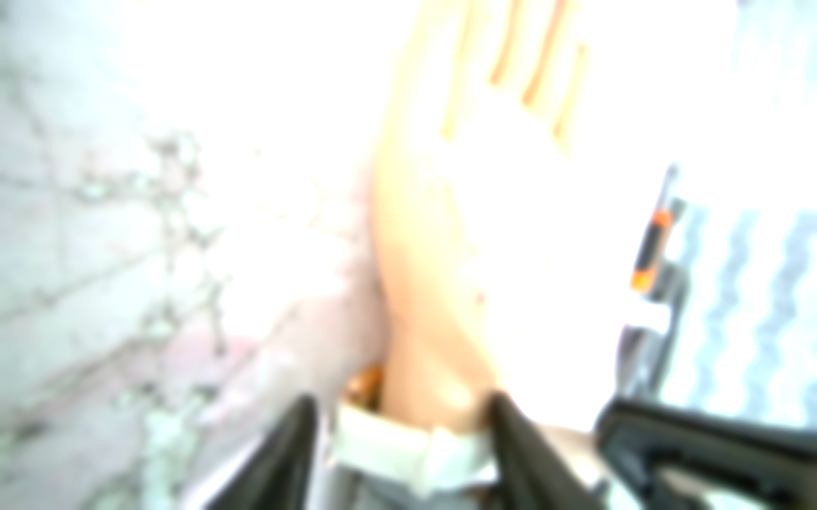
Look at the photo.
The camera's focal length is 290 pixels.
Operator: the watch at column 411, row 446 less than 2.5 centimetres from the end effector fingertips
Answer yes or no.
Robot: yes
